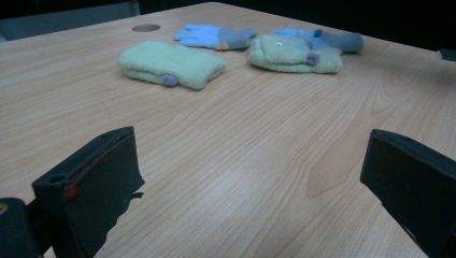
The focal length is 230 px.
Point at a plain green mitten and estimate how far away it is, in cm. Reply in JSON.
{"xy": [157, 61], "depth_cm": 25.9}
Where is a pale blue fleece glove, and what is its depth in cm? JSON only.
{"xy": [345, 41], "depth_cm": 33.6}
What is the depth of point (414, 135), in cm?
19.8
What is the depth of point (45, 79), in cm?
26.6
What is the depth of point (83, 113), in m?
0.214
